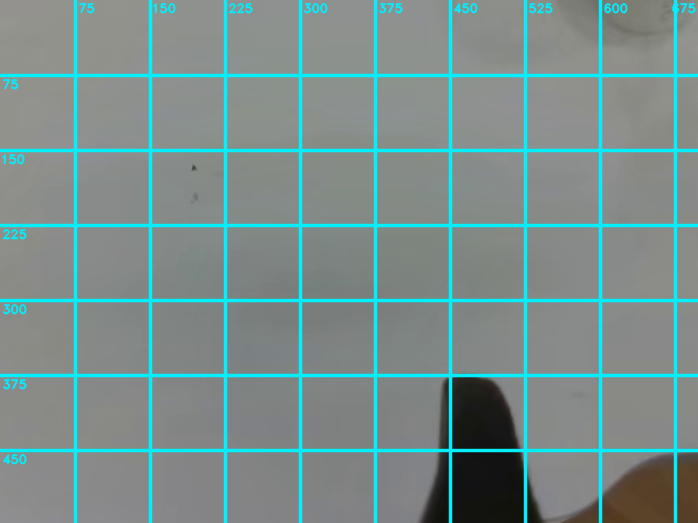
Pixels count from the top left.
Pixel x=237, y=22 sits sixty centimetres from the camera.
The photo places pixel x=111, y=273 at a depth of fifty-three centimetres.
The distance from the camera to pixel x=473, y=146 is fifty-five centimetres.
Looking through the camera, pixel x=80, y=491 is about forty-eight centimetres away.
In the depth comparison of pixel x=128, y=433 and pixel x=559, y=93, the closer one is pixel x=128, y=433.
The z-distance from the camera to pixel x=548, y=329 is fifty centimetres.
